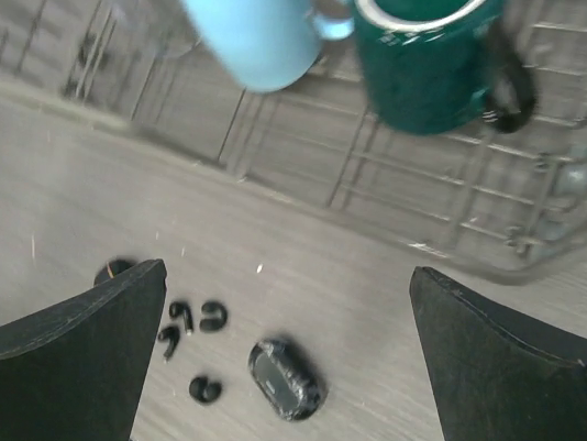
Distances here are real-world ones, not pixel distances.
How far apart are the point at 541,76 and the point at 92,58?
447mm

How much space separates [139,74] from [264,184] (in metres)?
0.199

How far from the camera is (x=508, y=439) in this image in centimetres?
8.2

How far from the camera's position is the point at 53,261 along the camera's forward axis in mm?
453

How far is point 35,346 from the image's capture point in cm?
7.6

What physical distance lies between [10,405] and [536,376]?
88 mm

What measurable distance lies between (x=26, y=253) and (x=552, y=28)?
0.536m

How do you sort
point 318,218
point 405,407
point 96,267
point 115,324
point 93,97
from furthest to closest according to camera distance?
point 93,97 > point 96,267 > point 318,218 > point 405,407 > point 115,324

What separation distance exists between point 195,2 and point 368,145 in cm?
16.3

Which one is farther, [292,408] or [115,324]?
[292,408]

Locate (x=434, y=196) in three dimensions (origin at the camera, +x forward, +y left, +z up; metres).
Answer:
(0.321, -0.105, 0.018)

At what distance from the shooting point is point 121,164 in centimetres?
44.0

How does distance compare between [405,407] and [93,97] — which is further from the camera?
[93,97]

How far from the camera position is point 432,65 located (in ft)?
0.741

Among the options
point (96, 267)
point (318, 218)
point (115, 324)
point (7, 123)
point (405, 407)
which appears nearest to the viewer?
point (115, 324)

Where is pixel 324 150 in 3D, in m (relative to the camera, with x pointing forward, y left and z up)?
(0.359, -0.026, 0.059)

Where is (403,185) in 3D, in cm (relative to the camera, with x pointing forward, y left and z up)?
(33.0, -8.5, 2.7)

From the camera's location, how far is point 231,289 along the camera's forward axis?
37.0 cm

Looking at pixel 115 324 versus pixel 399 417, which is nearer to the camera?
pixel 115 324

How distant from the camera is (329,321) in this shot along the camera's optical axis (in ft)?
1.095

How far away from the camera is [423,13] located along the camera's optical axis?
21.7 cm

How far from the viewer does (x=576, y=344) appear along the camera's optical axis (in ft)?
0.260

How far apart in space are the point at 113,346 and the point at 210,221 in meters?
0.285
